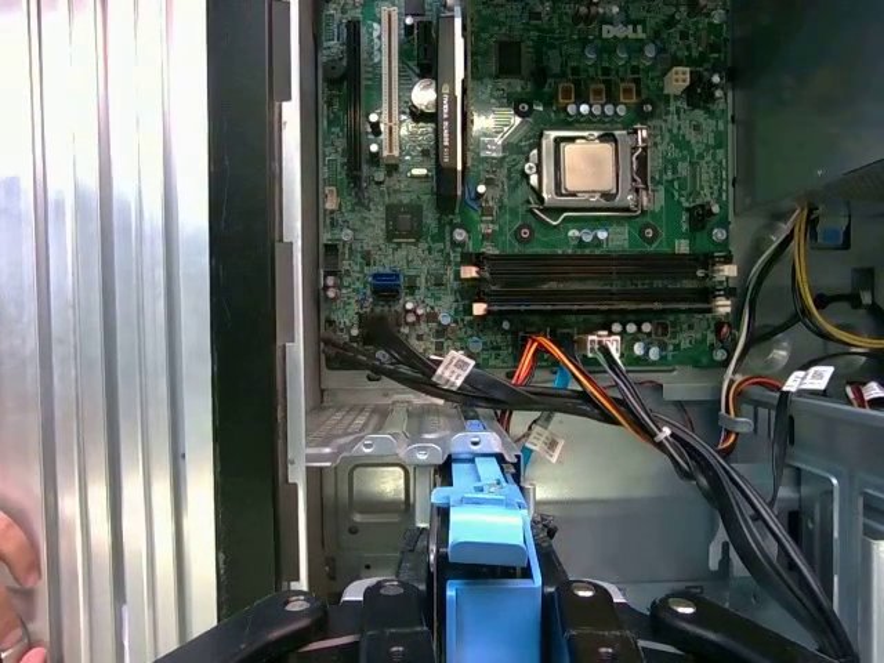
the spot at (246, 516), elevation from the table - 7 in.
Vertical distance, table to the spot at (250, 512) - 7 in.
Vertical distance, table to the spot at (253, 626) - 10 in.
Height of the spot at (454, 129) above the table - 3 in.
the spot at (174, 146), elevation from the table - 0 in.
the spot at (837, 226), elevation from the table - 0 in.
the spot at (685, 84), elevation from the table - 1 in.
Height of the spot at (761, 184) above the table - 1 in.
